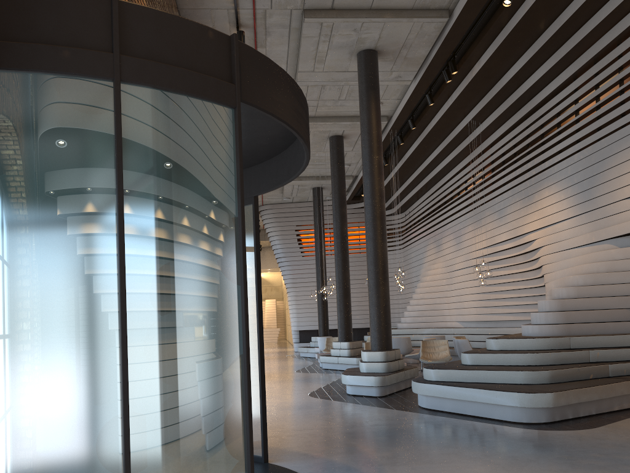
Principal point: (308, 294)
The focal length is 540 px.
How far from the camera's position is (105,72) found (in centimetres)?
240

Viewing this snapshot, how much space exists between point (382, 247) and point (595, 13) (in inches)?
182

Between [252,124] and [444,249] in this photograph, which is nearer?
[252,124]

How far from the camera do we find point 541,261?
34.9 feet

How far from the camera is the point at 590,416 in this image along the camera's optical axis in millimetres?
6475

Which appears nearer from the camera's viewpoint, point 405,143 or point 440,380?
point 440,380

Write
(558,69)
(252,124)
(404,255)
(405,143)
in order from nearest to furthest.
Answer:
(252,124) < (558,69) < (405,143) < (404,255)

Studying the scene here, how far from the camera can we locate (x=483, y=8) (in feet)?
28.2

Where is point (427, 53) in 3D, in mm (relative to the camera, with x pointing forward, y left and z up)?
(9822, -2147, 4366)

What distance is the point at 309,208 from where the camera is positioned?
2220 centimetres

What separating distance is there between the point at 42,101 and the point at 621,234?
809 cm

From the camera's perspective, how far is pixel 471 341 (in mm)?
14386

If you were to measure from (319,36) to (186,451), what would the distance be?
8288mm

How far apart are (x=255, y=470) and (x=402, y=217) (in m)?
18.1

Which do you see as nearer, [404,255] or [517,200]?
[517,200]

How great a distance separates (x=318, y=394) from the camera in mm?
9420

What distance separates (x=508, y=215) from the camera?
1188 centimetres

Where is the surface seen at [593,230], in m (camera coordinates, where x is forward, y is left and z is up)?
(8.84, -4.64, 1.05)

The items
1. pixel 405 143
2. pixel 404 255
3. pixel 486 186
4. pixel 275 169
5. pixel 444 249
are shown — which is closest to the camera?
pixel 275 169

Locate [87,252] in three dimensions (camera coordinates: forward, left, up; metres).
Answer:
(2.35, 0.96, 0.19)

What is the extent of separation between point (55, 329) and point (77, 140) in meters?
0.82

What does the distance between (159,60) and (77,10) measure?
15.3 inches

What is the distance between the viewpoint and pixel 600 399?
658cm
